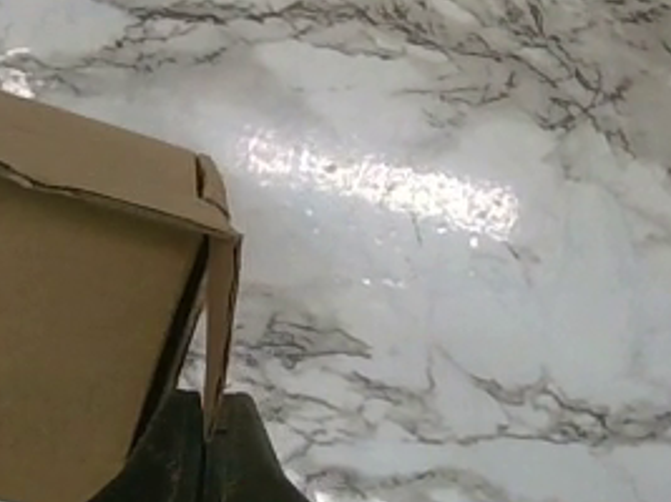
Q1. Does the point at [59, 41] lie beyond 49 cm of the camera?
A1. Nope.

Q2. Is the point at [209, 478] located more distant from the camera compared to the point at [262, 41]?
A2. Nope.

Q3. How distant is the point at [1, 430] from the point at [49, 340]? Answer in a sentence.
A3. Between the point at [49, 340] and the point at [1, 430], the distance is 1.8 cm.

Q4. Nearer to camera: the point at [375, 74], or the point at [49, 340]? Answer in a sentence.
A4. Looking at the point at [375, 74] and the point at [49, 340], what sits nearer the lens is the point at [49, 340].

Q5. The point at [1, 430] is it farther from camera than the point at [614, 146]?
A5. Nope.

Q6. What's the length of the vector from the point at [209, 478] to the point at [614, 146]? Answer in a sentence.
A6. A straight line from the point at [209, 478] to the point at [614, 146] would be 30.2 cm long.

